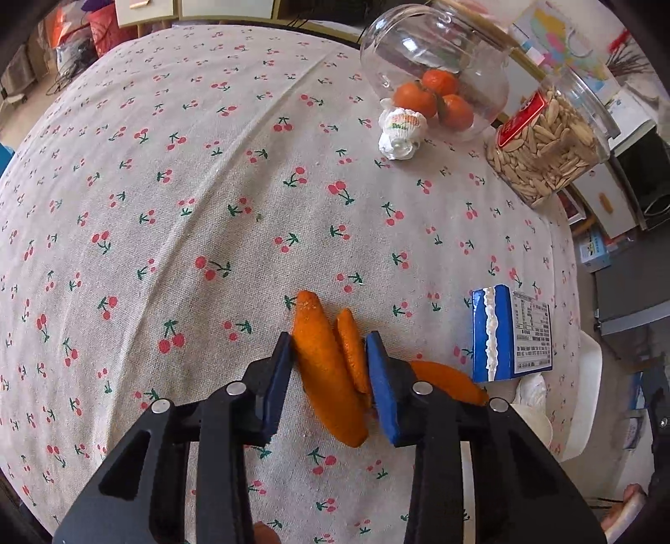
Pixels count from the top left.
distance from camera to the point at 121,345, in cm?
9.8

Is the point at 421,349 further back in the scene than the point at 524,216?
nope

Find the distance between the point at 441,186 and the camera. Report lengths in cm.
18.0

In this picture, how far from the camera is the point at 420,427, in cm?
6.5

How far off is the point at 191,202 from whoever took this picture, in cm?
12.8

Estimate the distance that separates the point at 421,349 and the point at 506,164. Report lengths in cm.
20.9

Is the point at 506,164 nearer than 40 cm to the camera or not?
yep

